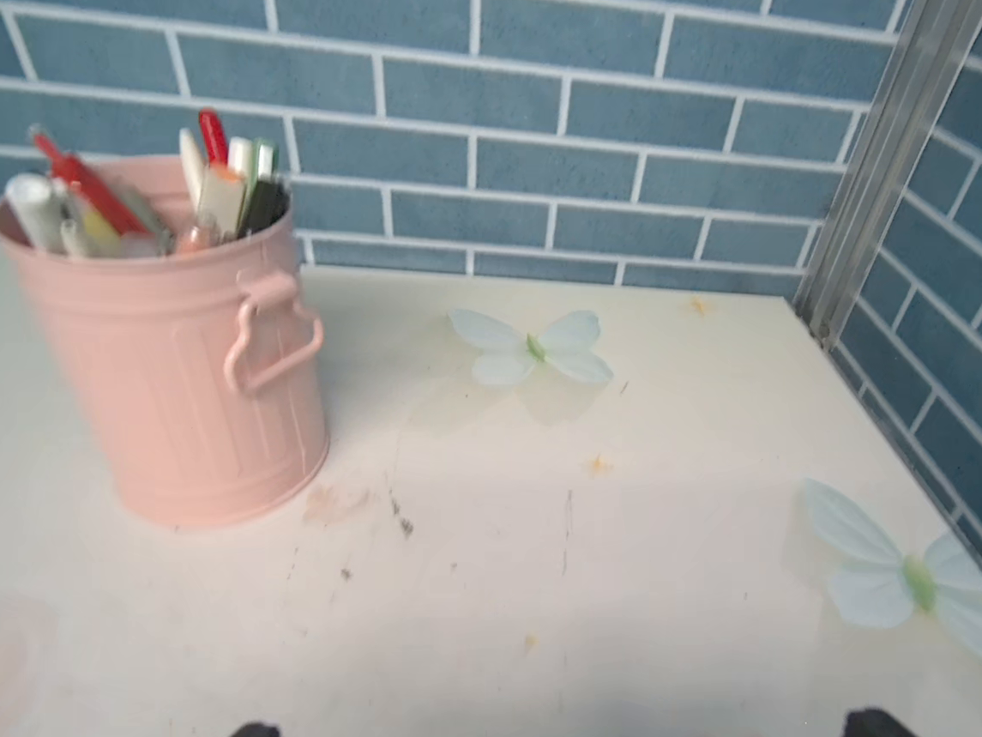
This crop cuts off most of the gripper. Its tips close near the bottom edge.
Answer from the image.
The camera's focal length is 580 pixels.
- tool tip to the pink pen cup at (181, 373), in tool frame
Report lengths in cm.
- left by 13.2 centimeters; up by 0.4 centimeters; forward by 12.7 centimeters
